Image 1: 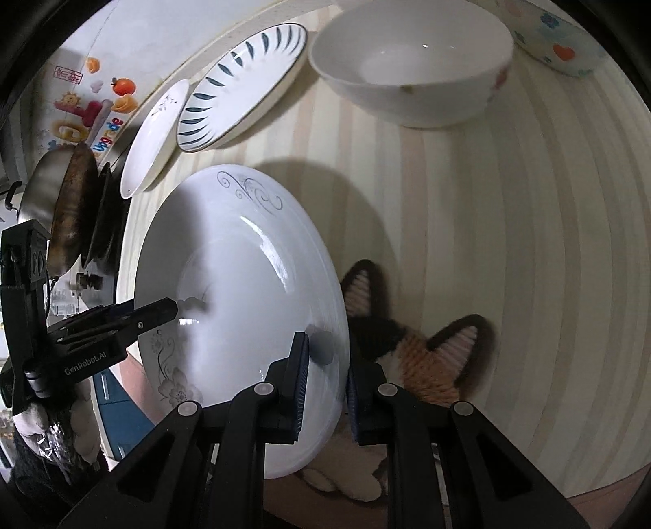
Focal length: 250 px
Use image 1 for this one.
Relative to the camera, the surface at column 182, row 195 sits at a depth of 15.8 cm.
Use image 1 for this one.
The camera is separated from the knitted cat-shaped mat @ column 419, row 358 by 11.6 cm.
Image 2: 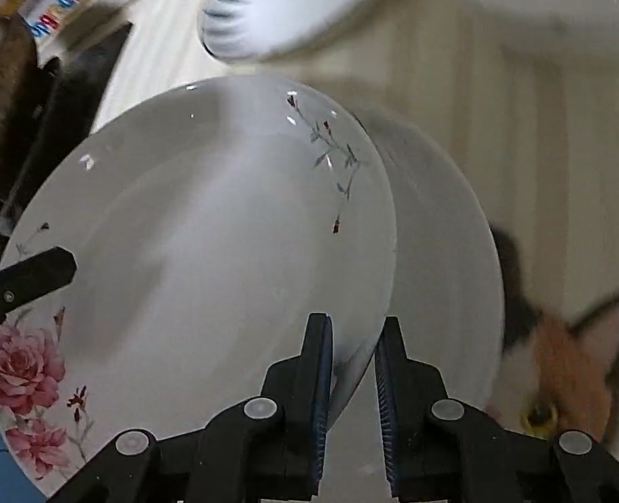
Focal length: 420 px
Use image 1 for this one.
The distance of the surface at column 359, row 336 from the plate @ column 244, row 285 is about 8.0 cm.
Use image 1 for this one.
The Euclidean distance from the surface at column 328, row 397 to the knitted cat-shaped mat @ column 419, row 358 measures 5.1 cm.
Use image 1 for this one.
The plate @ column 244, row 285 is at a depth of 15.8 cm.
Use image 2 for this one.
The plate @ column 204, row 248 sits 17.2 cm from the camera.
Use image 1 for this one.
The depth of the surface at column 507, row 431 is 8.8 cm.
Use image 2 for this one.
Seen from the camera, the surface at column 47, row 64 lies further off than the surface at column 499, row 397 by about 28.5 cm.
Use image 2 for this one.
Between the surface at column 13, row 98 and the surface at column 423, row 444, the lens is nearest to the surface at column 423, row 444.
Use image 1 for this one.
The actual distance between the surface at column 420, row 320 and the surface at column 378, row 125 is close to 11.9 cm.
